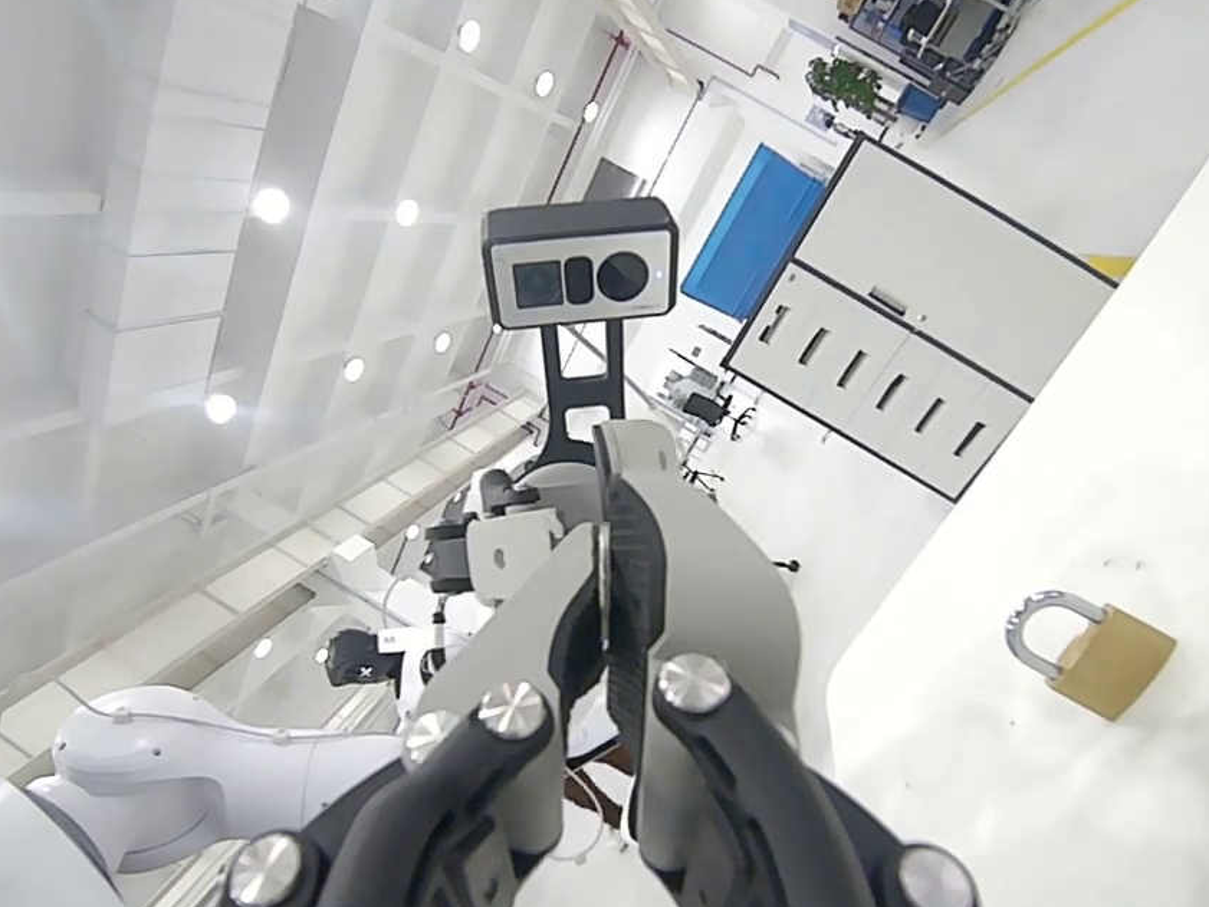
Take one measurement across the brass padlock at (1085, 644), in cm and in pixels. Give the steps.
Actual size ≈ 4.2 cm
Endpoints: (1059, 692), (1107, 605)
Size in pixels = √((1107 − 1059)² + (692 − 605)²) = 99 px
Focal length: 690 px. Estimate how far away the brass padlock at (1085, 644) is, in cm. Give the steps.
Distance from the camera = focal length × actual size / size in pixels = 690 × 4.2 / 99 = 29.3 cm
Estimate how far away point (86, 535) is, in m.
3.73
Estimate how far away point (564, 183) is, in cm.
606.3
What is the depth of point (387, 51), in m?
3.72
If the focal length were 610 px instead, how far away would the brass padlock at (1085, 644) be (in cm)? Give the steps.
Distance from the camera = focal length × actual size / size in pixels = 610 × 4.2 / 99 = 25.9 cm
